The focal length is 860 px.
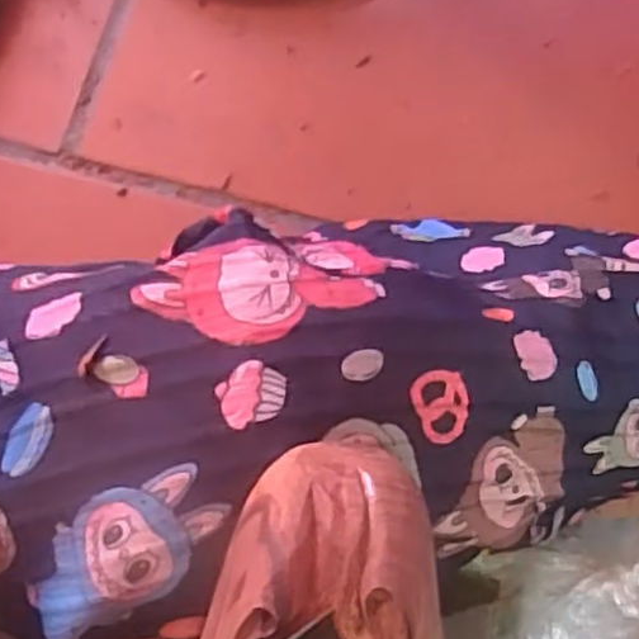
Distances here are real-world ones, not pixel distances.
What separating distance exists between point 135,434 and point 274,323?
43 mm

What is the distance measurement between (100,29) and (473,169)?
0.791ft

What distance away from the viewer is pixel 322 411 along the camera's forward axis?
0.718 ft

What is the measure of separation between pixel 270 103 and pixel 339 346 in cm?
33.4

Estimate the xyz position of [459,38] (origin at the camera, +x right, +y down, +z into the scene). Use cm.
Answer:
(8.6, -17.1, 51.4)

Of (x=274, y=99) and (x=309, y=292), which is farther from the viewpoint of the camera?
(x=274, y=99)

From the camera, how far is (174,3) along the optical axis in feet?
1.77

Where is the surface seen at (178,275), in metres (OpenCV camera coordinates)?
(-0.035, -0.011, 0.233)

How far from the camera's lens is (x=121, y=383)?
228 mm

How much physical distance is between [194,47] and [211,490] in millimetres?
381

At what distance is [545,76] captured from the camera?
1.642ft

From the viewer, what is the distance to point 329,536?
0.18 m

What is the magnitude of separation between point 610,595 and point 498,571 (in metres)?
0.06

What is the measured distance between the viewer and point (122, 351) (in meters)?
0.23

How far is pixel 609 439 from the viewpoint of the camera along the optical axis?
0.28 meters

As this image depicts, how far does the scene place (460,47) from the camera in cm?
51.3

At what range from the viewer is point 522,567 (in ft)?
1.24

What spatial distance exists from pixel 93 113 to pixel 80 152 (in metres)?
0.03

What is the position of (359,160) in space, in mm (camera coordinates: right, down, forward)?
(26, -95, 516)
